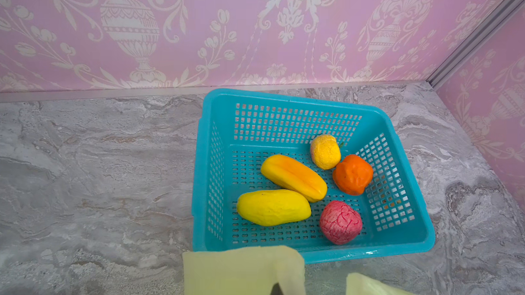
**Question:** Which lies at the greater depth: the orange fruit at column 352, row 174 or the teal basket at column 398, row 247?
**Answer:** The orange fruit.

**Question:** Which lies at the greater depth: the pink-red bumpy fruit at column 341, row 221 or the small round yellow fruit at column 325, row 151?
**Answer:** The small round yellow fruit.

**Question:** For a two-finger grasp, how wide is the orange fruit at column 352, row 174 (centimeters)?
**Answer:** 6.6 cm.

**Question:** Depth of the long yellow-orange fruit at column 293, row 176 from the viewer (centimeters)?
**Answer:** 38.8 cm.

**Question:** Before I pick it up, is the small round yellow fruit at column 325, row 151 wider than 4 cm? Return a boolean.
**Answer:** True

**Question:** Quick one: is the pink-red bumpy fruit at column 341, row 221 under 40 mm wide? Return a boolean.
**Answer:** False

